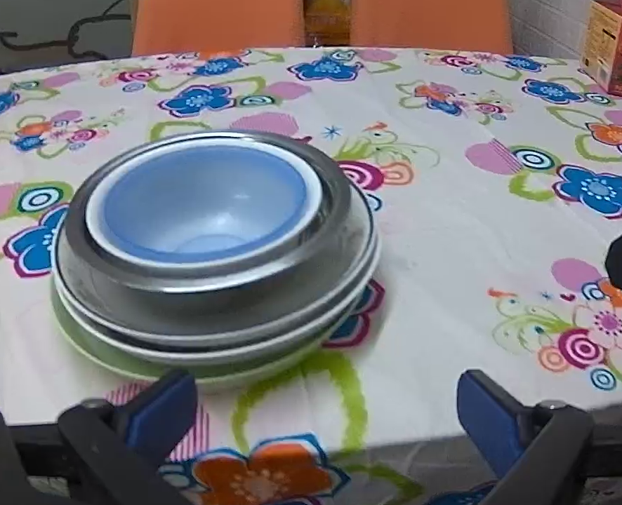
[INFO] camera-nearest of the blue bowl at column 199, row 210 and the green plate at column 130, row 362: green plate
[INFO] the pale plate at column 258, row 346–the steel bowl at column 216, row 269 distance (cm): 3.6
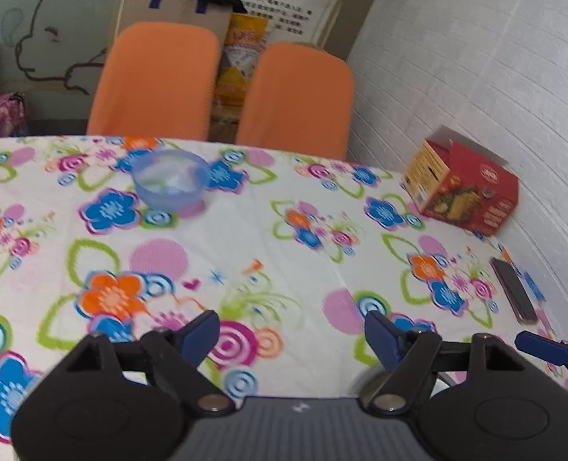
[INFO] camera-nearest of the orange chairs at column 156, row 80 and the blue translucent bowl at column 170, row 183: blue translucent bowl
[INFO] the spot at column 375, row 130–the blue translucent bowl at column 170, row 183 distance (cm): 89.3
